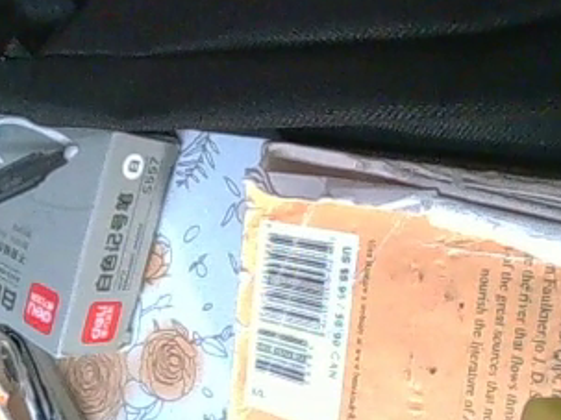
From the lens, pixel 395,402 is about 7.9 inches away.
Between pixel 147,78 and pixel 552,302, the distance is 4.4 inches.
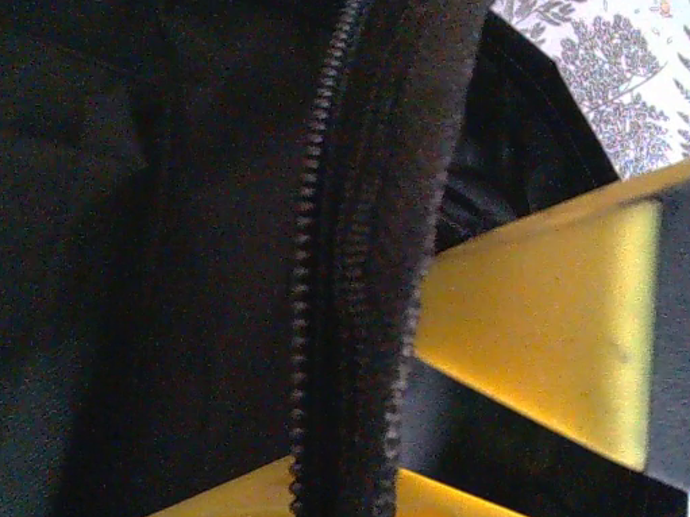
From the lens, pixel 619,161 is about 12.8 inches away.
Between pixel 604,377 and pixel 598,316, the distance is 0.3 inches.
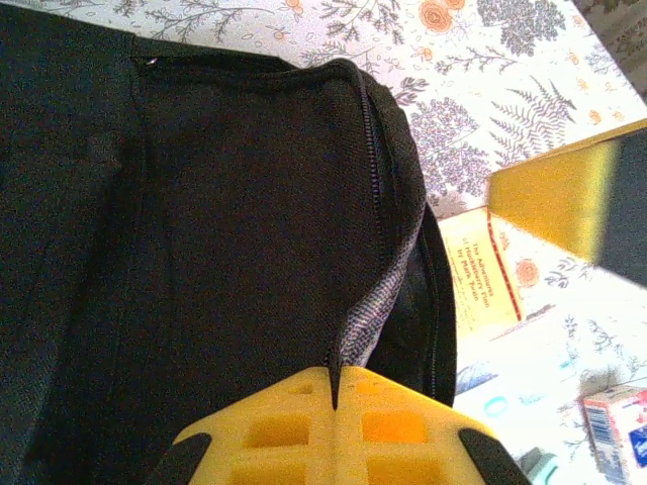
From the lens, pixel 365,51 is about 15.0 inches away.
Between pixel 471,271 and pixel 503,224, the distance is 3.2 inches.
